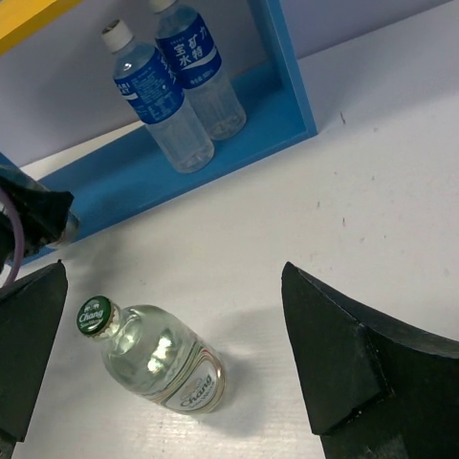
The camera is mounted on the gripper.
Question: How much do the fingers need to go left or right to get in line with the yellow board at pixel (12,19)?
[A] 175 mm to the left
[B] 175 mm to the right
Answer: [A] 175 mm to the left

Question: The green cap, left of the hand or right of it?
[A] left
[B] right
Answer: [A] left

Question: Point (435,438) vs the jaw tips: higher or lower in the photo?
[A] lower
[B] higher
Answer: [A] lower

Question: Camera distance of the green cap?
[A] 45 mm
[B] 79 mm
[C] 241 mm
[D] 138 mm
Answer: [C] 241 mm

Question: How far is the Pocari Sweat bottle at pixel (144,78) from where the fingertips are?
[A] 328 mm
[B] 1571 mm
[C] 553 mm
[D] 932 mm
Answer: [A] 328 mm

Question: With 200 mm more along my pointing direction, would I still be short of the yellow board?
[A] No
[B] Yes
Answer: [B] Yes

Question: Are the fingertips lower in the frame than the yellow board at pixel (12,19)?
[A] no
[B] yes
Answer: [B] yes

